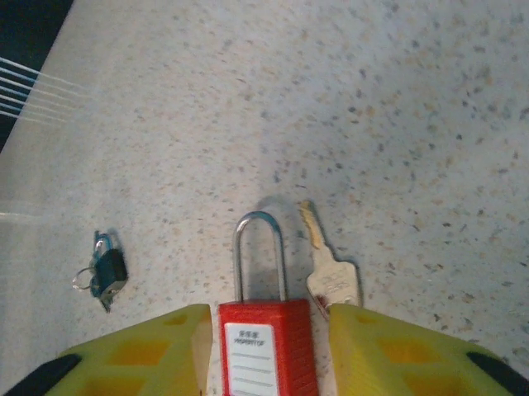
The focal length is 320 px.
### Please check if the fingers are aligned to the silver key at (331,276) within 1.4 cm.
nope

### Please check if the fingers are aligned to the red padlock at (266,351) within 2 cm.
nope

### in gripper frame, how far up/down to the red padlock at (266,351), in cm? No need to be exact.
4 down

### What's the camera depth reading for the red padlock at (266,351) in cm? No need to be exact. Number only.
13

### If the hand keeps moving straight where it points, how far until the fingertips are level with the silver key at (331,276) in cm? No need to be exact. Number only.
4

